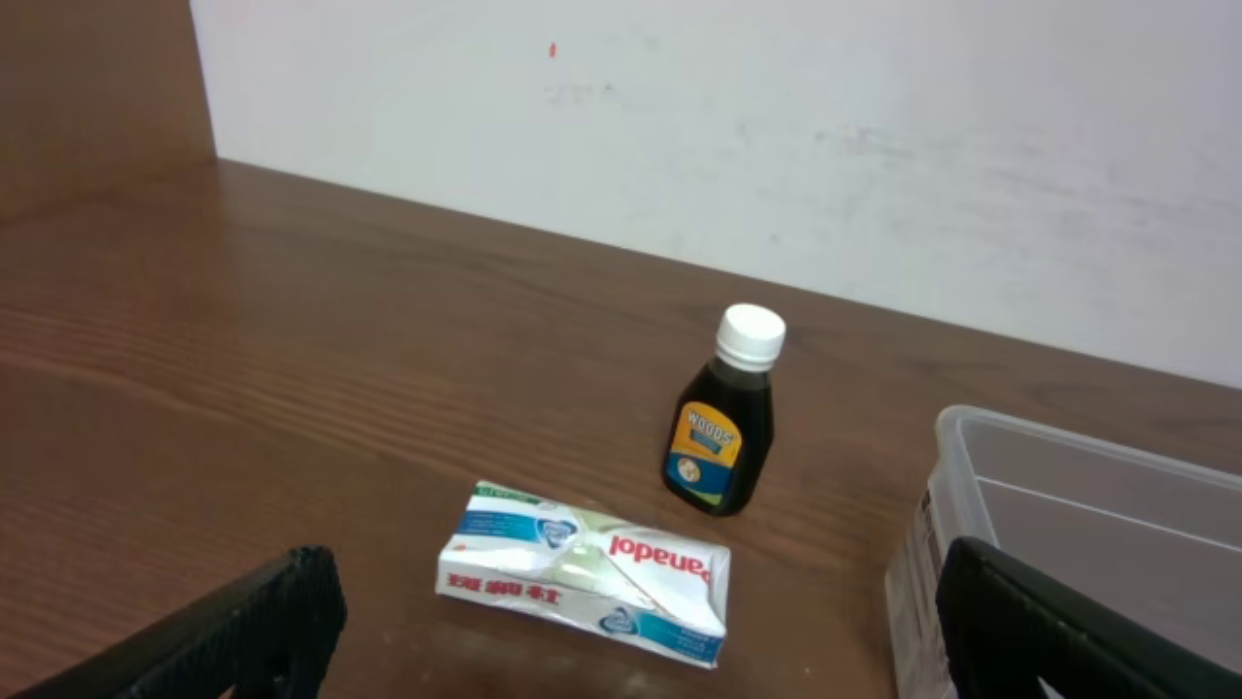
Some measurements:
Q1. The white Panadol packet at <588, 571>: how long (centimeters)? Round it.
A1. 12cm

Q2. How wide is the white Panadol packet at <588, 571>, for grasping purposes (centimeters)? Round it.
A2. 5cm

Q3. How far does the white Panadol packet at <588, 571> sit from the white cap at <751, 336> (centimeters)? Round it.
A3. 13cm

